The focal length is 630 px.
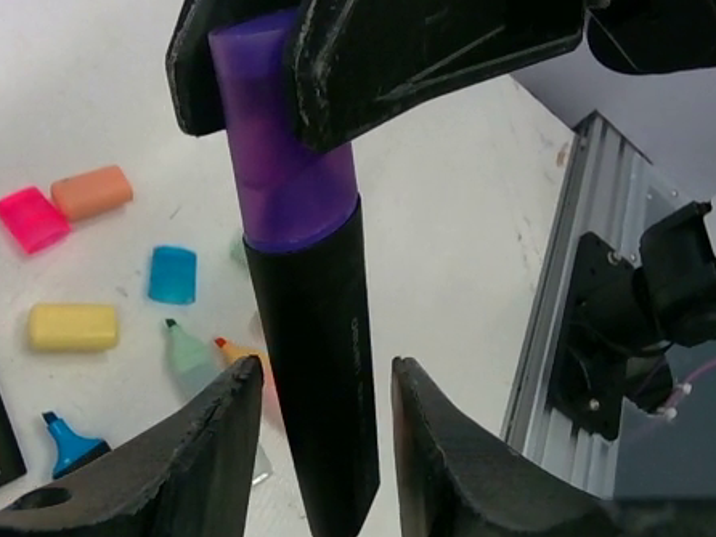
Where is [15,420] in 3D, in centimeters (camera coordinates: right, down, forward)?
(-16.3, 7.3, 29.9)

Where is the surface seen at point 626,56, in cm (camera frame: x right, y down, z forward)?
(9.9, -7.8, 22.7)

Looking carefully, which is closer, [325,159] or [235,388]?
[325,159]

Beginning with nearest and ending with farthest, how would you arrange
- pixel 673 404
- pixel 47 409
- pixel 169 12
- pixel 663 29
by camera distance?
pixel 663 29 < pixel 47 409 < pixel 169 12 < pixel 673 404

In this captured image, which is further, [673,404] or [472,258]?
[673,404]

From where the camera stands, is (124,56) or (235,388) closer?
(235,388)

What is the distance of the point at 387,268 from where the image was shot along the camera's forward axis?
464 millimetres

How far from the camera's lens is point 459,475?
8.0 cm

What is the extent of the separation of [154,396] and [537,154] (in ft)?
1.497

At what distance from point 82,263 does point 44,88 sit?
0.118 meters

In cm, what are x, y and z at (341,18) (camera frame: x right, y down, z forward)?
(-0.2, -3.4, 8.4)

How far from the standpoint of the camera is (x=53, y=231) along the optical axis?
33.3 cm

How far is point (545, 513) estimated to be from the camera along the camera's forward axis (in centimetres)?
6.3

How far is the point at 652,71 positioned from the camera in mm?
230

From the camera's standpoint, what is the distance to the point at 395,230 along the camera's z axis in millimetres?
484

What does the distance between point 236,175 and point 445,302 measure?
0.395m

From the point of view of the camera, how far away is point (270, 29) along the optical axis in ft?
0.279

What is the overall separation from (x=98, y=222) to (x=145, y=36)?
0.155 m

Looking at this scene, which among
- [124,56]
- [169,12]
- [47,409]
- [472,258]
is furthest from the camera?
[472,258]

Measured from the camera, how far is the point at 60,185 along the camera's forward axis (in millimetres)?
342

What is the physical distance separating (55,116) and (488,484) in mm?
377

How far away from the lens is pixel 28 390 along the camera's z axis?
0.307m

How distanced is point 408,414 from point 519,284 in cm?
44.6
